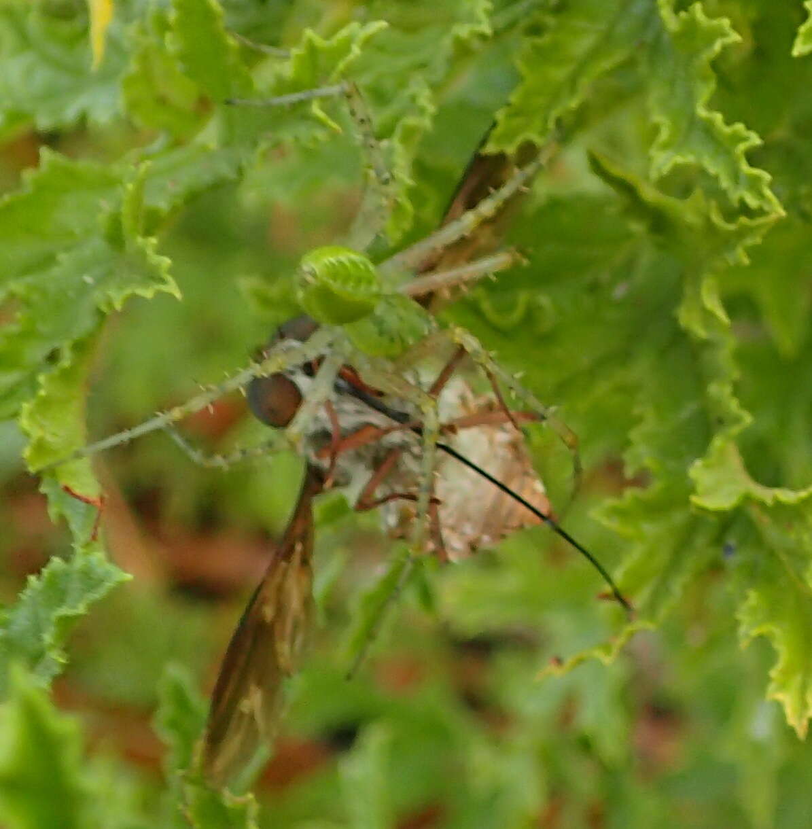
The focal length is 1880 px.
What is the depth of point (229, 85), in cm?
8.1
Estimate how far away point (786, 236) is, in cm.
8.8
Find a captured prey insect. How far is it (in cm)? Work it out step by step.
Pixel: (373, 432)
Edges: (223, 780), (472, 168)
Size in pixels = √((472 − 223)² + (780 − 168)²) = 661 px
True size ≈ 3.0 cm
Depth = focal length × true size / size in pixels = 1880 × 3.0 / 661 = 8.5 cm
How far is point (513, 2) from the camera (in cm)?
8.5
